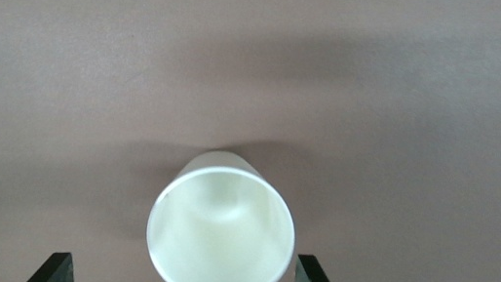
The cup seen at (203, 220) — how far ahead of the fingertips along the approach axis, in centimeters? About 10.8 cm.
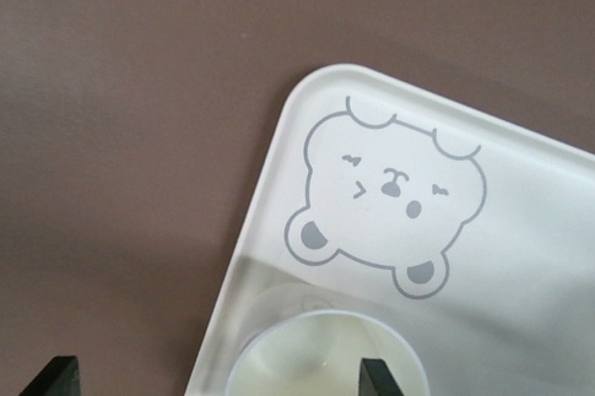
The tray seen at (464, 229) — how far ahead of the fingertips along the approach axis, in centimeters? About 9.6 cm.
